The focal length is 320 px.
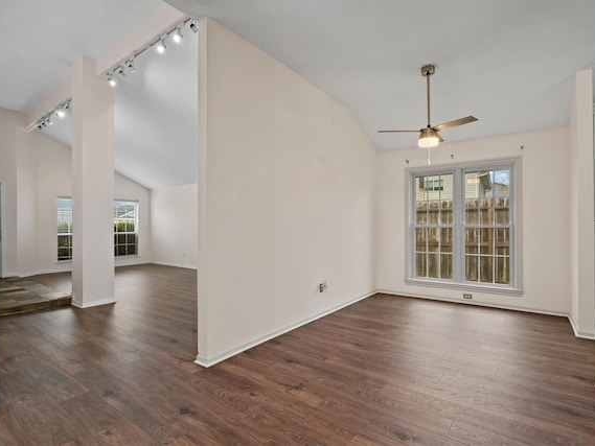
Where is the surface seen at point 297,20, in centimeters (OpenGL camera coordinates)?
(0, 184, -291)

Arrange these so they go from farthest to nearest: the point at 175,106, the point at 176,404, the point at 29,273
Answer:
the point at 29,273, the point at 175,106, the point at 176,404

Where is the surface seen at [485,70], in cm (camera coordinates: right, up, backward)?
(207, 168, -345)

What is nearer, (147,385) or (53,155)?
(147,385)

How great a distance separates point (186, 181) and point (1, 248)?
4016 millimetres

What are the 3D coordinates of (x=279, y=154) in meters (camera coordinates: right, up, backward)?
(-0.19, 0.76, -3.54)

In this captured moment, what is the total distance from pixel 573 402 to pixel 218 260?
9.24 ft

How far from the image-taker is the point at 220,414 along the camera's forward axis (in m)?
2.04

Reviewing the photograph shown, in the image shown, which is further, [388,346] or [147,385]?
[388,346]

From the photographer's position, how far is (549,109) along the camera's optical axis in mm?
3887

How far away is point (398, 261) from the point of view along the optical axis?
5460 millimetres

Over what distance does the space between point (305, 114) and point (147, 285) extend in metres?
4.67

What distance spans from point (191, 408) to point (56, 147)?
8.30 metres

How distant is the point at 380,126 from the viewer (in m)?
4.98

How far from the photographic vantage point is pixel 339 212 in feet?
15.0

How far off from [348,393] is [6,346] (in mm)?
3330

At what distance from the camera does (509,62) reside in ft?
10.7

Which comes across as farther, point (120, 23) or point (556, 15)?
point (120, 23)

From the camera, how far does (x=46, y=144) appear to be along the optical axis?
25.4 ft

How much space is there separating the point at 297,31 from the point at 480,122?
2.90m

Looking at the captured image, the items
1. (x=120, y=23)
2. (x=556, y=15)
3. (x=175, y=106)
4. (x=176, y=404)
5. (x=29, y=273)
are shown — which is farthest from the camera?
(x=29, y=273)

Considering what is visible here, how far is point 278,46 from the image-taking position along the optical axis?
10.8 ft

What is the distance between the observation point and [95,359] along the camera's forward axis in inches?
113
